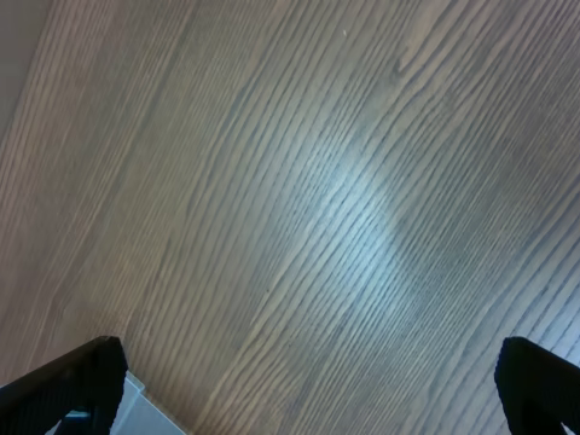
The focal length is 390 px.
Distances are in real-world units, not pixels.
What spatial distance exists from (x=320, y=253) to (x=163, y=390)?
0.233 m

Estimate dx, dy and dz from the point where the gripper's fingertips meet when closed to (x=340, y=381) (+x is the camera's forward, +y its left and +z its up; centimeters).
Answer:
(26.3, -4.3, -11.6)

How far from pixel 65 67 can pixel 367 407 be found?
0.471 metres

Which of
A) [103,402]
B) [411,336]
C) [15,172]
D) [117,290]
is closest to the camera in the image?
[103,402]

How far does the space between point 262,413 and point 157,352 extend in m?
0.130

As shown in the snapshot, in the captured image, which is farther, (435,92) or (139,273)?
(139,273)

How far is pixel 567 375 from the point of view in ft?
0.223

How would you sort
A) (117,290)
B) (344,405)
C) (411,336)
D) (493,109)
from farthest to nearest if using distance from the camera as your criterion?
(117,290), (344,405), (411,336), (493,109)

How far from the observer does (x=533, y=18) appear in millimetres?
289

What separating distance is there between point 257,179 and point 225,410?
23.6cm

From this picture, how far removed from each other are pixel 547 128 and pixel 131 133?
384 millimetres

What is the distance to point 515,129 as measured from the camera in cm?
29.8

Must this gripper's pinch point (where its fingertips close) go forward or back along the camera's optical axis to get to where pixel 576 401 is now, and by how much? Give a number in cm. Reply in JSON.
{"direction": "back", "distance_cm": 3.1}

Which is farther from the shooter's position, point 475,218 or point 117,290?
point 117,290

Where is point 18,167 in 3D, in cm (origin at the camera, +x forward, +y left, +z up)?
(46.9, 31.8, 5.9)

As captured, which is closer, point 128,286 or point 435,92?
point 435,92

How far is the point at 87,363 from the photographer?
8.4 centimetres

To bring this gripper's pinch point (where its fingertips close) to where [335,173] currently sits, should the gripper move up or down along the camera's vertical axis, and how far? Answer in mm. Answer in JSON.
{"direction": "up", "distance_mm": 74}

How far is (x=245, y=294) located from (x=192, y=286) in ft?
0.194

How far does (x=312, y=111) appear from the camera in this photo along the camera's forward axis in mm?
350

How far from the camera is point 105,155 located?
42.7 centimetres

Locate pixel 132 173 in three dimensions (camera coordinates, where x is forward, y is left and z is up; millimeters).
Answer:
(417, 165, 46)

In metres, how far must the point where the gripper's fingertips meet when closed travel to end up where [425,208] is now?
0.257

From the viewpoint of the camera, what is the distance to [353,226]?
0.344 metres

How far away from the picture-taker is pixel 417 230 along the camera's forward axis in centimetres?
32.7

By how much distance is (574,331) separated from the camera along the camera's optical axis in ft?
0.962

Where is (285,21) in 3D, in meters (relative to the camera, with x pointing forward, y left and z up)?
(0.352, 0.003, 0.177)
